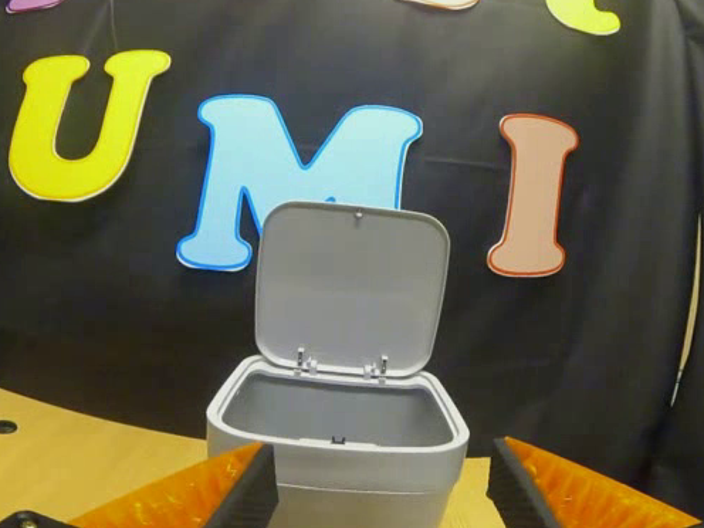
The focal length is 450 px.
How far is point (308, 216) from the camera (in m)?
0.428
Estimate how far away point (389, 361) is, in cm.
46.5
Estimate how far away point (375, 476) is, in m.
0.279
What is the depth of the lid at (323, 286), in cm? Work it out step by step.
Actual span ≈ 18.7 cm
Edge pixels: (258, 279), (441, 299)
Span in pixels = √((441 - 258)² + (299 - 279)²) = 184 px
Distance = focal length × actual span / span in pixels = 450 × 18.7 / 184 = 45.7 cm
